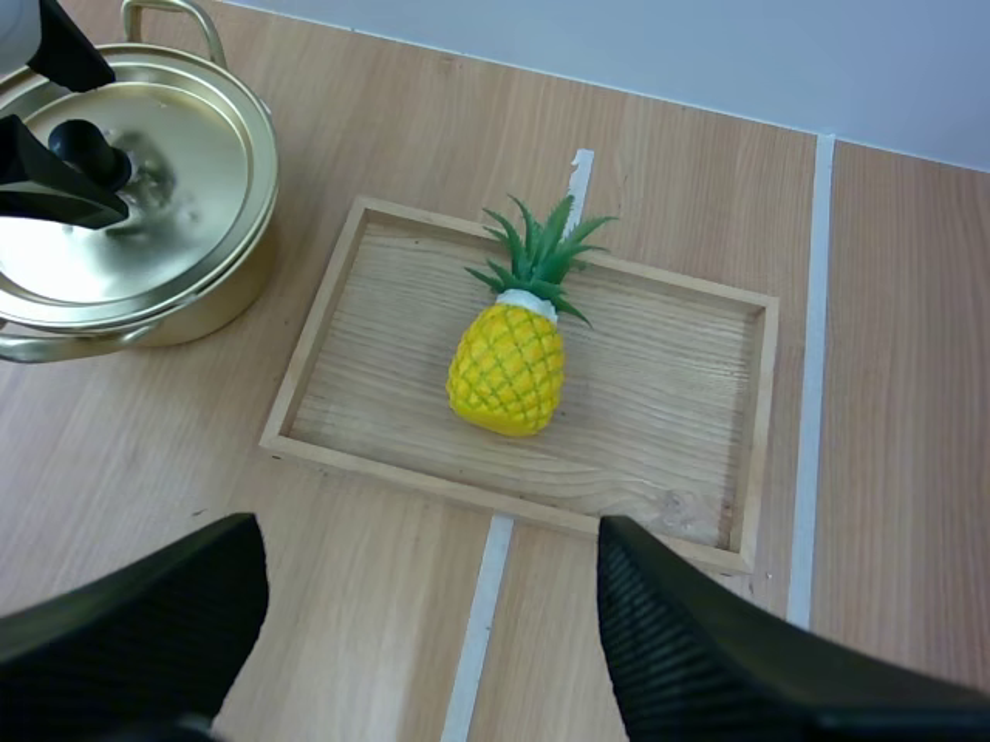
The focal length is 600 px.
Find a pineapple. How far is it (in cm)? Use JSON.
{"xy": [506, 367], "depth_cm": 28.5}
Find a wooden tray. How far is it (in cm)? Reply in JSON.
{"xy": [655, 439], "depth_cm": 33.6}
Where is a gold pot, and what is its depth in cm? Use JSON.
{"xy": [163, 277], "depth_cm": 28.4}
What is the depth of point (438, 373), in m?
0.342
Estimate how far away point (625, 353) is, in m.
0.351
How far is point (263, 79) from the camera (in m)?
0.412
